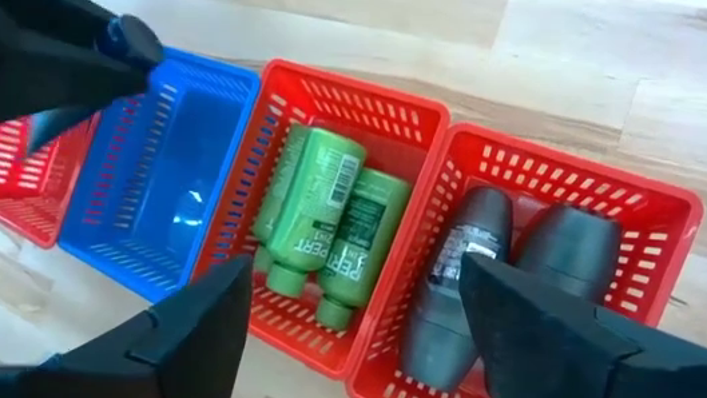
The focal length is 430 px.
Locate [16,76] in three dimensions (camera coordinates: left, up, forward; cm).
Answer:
(14.7, 5.4, 17.9)

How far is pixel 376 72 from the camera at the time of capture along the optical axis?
301 millimetres

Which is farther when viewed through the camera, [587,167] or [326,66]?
[326,66]

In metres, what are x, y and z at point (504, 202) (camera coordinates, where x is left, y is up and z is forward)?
(-0.085, -0.002, 0.252)

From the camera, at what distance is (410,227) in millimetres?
223

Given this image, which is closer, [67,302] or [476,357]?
[476,357]

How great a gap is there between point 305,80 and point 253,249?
0.120 meters

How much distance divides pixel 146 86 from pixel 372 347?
0.596 ft

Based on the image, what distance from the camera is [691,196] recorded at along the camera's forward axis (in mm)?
195

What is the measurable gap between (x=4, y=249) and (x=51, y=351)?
0.109 m

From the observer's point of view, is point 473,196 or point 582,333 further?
point 473,196

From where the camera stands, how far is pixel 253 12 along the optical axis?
331 mm

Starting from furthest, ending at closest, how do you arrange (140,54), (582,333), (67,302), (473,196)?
(67,302)
(473,196)
(140,54)
(582,333)

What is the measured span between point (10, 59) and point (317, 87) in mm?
152

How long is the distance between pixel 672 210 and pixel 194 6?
349 mm

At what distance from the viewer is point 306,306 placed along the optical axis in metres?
0.287

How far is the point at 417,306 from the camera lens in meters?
0.241

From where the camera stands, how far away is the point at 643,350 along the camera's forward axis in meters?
0.062

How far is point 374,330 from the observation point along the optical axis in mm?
224

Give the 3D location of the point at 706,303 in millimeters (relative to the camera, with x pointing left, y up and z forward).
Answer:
(-185, -55, 239)

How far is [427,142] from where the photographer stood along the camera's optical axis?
27.0 centimetres

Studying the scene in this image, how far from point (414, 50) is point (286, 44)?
0.095 m

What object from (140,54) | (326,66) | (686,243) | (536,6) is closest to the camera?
(686,243)
